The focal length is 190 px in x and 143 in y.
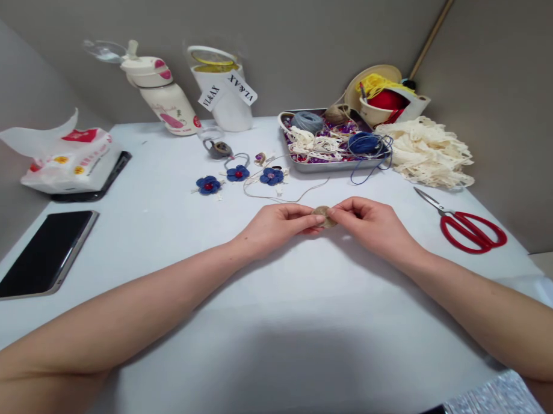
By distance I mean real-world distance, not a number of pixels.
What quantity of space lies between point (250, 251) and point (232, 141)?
0.383 metres

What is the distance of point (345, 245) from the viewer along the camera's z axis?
11.07 inches

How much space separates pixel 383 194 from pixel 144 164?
1.660 feet

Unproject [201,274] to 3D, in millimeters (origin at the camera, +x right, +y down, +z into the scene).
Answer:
(-81, 98, 213)

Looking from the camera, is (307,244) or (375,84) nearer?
(307,244)

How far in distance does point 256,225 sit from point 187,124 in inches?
16.29

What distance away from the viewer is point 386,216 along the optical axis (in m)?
0.215

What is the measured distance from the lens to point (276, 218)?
0.790 feet

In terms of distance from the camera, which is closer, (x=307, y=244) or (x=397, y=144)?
(x=307, y=244)

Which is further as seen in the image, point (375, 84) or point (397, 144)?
point (375, 84)

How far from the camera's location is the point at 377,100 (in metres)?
0.422

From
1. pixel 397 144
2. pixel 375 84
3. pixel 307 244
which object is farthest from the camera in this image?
pixel 375 84

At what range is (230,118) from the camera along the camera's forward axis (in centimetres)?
47.0

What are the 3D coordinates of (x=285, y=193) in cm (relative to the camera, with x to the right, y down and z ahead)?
(1.7, -3.4, 35.4)

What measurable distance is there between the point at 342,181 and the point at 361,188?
0.042 meters

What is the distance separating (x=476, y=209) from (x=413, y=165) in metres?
0.151

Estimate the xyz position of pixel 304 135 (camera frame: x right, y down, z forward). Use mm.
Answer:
(59, -196, 378)

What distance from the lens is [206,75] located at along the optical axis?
0.371 meters

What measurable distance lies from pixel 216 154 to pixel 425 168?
0.428m

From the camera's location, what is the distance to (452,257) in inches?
10.47

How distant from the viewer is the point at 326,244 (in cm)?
28.4

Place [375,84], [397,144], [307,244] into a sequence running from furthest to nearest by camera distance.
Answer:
[375,84]
[397,144]
[307,244]

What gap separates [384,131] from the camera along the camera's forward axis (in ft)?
1.308
